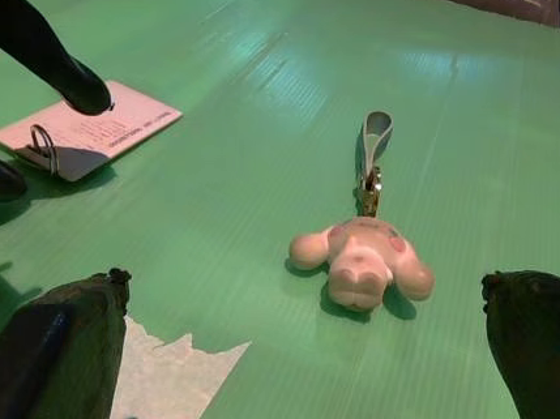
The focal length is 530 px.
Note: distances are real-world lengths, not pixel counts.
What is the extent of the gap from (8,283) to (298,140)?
15.8 centimetres

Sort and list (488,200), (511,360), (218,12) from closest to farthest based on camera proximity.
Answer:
(511,360), (488,200), (218,12)

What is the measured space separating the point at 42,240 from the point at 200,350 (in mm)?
80

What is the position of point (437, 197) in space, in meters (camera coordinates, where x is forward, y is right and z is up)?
(0.264, 0.077, 0.005)

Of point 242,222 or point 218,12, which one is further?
point 218,12

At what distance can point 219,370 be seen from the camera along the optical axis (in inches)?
6.93

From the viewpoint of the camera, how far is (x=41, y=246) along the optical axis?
204 millimetres

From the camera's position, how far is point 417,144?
0.980 ft

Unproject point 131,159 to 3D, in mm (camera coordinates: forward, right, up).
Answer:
(252, -71, 23)

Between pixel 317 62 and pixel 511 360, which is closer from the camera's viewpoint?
pixel 511 360

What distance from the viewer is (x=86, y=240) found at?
21.0 centimetres

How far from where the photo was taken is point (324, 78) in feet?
1.127

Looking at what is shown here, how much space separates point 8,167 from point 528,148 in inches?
10.62

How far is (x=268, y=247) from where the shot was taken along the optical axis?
8.73 inches

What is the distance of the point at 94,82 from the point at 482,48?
1.056 ft

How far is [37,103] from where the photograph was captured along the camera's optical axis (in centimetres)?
27.4

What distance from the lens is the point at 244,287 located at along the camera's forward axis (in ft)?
0.667

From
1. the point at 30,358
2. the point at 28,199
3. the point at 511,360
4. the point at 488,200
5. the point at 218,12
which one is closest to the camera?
the point at 30,358

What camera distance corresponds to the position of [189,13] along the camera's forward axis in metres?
0.392

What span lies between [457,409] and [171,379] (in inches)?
3.78

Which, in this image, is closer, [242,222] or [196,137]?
[242,222]

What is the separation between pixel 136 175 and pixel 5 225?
0.196 ft

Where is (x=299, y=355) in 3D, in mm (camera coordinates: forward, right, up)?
(184, 7, -51)
